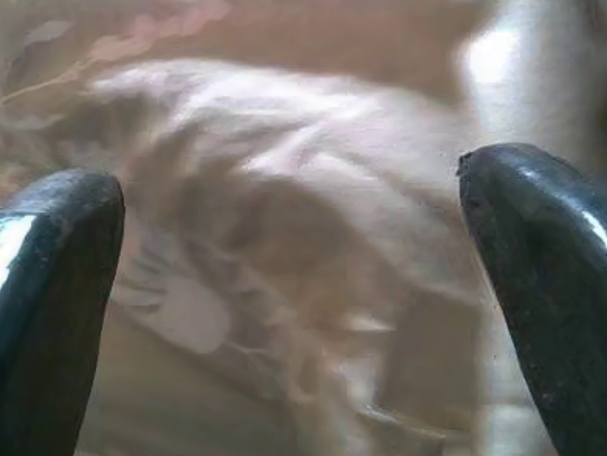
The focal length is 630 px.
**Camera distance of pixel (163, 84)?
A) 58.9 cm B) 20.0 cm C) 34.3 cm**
B) 20.0 cm

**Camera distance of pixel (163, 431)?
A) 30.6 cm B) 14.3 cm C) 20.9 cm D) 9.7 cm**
A) 30.6 cm

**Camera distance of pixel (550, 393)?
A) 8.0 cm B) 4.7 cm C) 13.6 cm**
A) 8.0 cm

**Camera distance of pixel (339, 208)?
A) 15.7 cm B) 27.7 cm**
A) 15.7 cm

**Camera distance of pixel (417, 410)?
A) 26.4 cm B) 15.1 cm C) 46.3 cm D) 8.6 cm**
B) 15.1 cm

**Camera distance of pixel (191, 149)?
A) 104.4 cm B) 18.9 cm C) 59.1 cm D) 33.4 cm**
B) 18.9 cm

